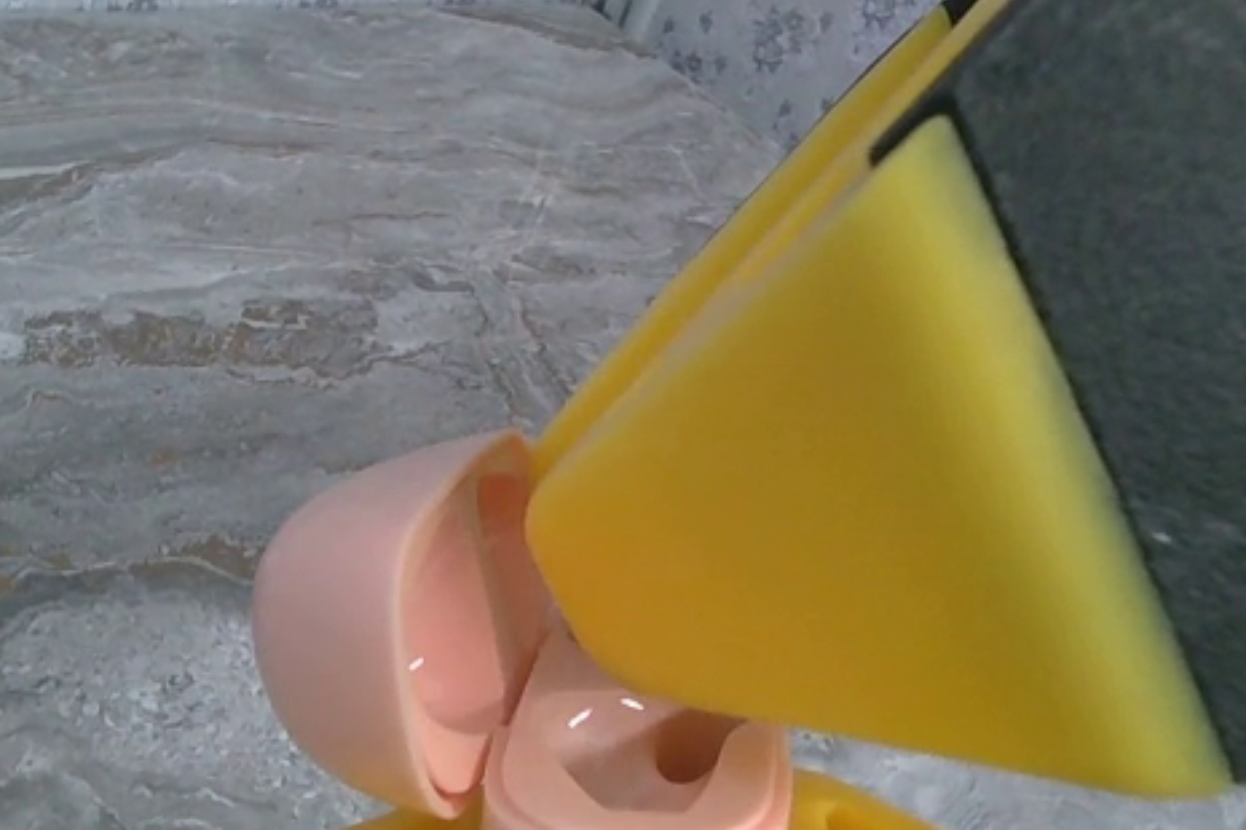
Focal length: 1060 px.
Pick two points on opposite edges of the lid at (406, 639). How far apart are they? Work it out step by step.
Physical size: about 2.4 cm
Edges: (378, 464), (434, 813)
Size in pixels = sqrt((434 - 378)^2 + (813 - 464)^2) = 353 px
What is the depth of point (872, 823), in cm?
7.8
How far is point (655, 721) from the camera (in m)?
0.077
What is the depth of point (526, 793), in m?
0.064
